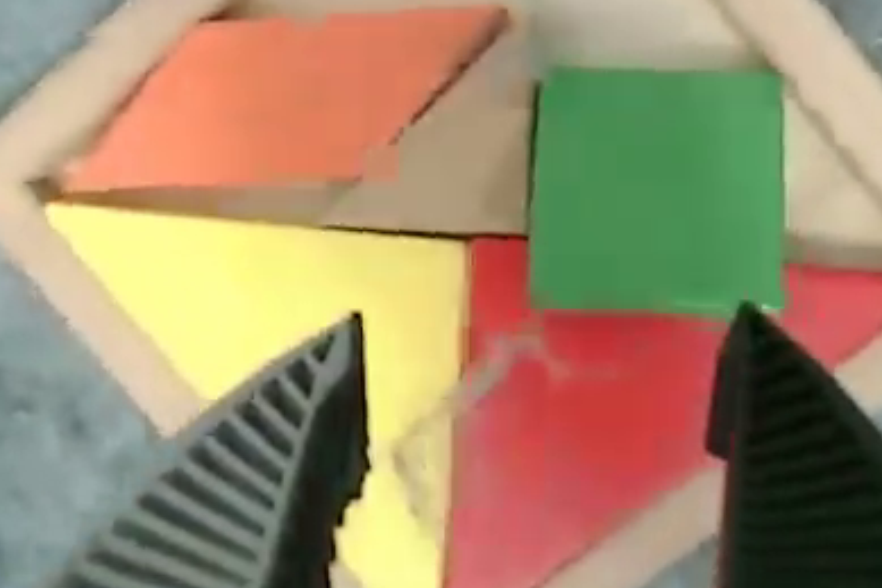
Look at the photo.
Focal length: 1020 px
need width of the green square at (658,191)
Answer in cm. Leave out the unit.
3.7
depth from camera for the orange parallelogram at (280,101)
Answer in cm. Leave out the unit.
16.0
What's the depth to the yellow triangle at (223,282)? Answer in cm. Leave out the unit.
16.3
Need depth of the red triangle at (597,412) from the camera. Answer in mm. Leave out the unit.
158
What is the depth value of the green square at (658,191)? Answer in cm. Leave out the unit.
15.0
